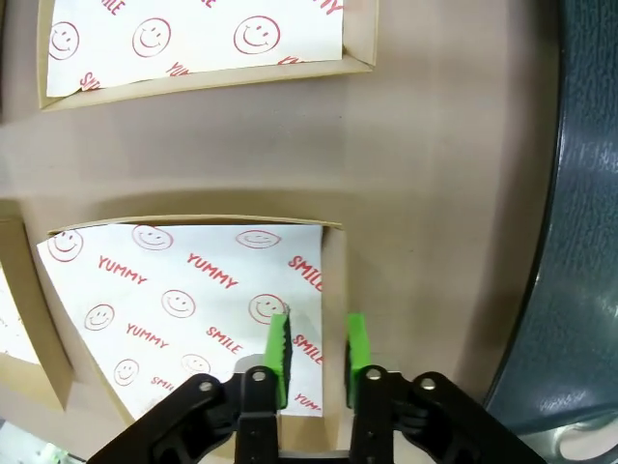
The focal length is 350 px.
The spot at (510,380) and the spot at (221,189) differ in depth, and the closer of them is the spot at (221,189).
The distance from the spot at (54,330) to the spot at (446,277) is 24 cm.
The camera sees the spot at (76,130) at a depth of 13 cm.
The direct distance between the spot at (76,130) and the spot at (510,380) works out to 26 cm.
Weighing the spot at (446,277) against the spot at (54,330) for camera distance, the nearer is the spot at (446,277).
The distance from the spot at (551,369) to the spot at (221,189) is 20 cm.
